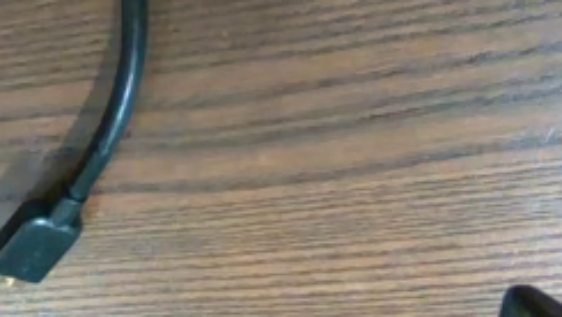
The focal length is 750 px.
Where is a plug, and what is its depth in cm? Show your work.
Location: (28, 246)
Edges: (10, 222), (55, 260)
Apparent size = √((55 − 10)² + (260 − 222)²) = 59 px
Physical size ≈ 1.5 cm
Distance from the camera = focal length × physical size / apparent size = 750 × 1.5 / 59 = 19.1 cm
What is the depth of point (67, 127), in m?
0.175
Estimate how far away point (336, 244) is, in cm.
16.5
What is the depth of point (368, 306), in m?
0.168
